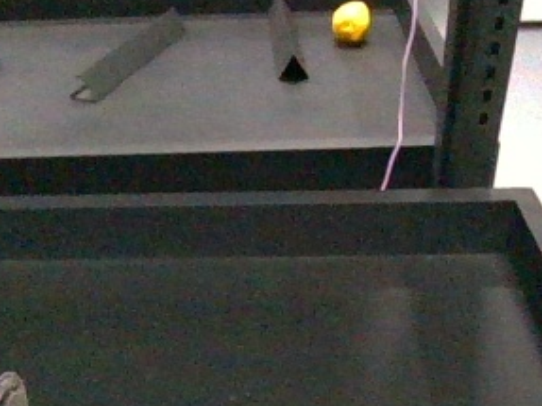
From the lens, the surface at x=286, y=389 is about 0.660 m away.
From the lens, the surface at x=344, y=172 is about 0.882 m away.
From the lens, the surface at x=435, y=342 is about 0.709 m away.
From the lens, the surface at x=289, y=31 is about 1.284 m away.
